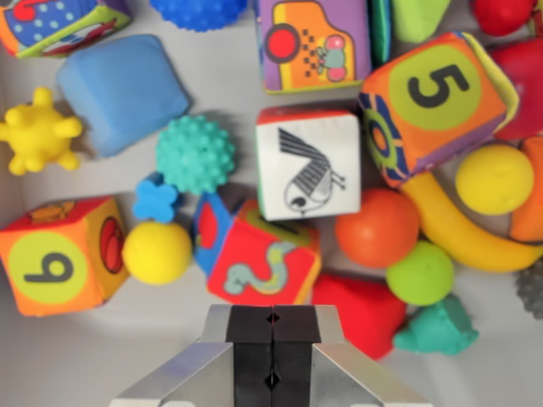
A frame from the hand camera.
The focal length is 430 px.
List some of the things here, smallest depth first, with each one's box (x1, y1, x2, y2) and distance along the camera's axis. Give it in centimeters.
1. orange number cube: [359, 32, 518, 187]; 30.5 cm
2. white bird cube: [256, 106, 361, 220]; 33.1 cm
3. teal spiky ball: [156, 115, 235, 194]; 34.7 cm
4. yellow knobby toy: [0, 87, 82, 176]; 35.5 cm
5. orange number cube: [0, 197, 128, 316]; 35.8 cm
6. blue fabric cube: [57, 35, 188, 157]; 35.9 cm
7. orange ball: [335, 188, 419, 268]; 35.9 cm
8. yellow ball: [456, 144, 534, 215]; 36.0 cm
9. yellow ball: [122, 221, 192, 285]; 38.0 cm
10. green ball: [386, 242, 454, 306]; 38.5 cm
11. yellow toy banana: [400, 172, 543, 273]; 38.6 cm

